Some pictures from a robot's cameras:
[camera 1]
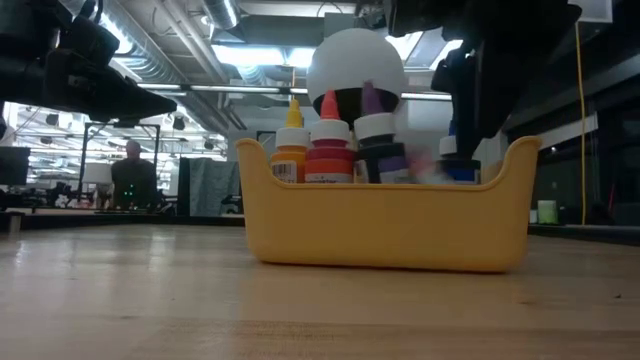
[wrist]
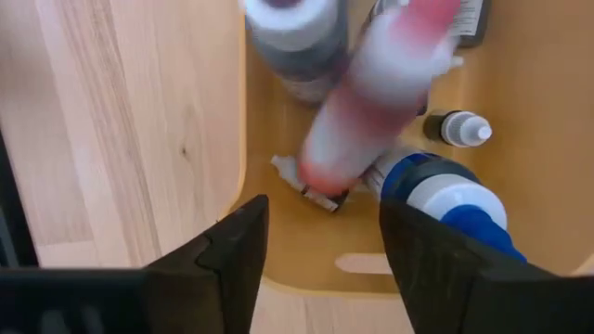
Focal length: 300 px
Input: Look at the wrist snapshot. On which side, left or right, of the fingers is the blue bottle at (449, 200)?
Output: Pretty sure it's right.
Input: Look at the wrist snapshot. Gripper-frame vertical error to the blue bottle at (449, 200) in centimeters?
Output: Nudge it 1.5cm up.
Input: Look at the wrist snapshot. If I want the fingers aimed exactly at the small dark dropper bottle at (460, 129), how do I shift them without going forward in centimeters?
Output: About 7.0cm right and 2.2cm up.
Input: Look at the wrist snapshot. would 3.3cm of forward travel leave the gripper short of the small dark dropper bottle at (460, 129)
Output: Yes
